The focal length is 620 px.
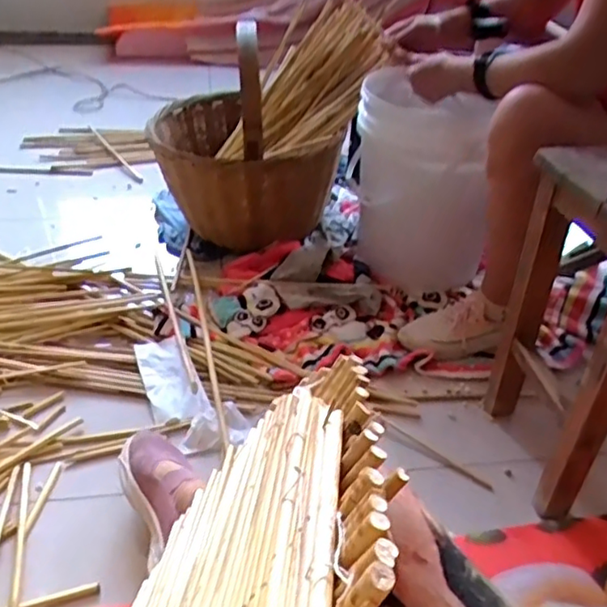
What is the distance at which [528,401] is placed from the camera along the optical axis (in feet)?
3.454

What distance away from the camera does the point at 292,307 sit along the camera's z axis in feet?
3.928

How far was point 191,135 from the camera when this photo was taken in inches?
56.35

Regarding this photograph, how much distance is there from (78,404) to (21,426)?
86mm

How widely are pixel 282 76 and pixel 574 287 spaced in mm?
760

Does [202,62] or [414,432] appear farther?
[202,62]

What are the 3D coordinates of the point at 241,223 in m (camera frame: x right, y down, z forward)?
(-0.127, -0.163, 1.272)

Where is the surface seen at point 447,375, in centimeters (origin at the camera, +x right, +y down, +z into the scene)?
(25.6, 12.7, 110.0)

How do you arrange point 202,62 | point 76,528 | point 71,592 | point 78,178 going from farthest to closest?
point 202,62
point 78,178
point 76,528
point 71,592

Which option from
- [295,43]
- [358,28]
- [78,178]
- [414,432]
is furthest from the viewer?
[78,178]

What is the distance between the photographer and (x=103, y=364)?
1034 mm

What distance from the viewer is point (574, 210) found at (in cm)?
75.9

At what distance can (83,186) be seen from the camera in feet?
5.214

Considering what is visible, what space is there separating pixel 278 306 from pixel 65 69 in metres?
1.684

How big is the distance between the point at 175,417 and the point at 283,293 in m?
0.342

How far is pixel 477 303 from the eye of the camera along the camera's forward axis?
112.7cm

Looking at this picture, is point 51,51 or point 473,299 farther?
point 51,51

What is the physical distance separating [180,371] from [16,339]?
0.971 feet

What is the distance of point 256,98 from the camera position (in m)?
1.036

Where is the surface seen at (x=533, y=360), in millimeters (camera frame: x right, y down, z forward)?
(342, 85, 921)

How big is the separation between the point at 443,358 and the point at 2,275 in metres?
0.841

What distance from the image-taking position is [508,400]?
98.0cm
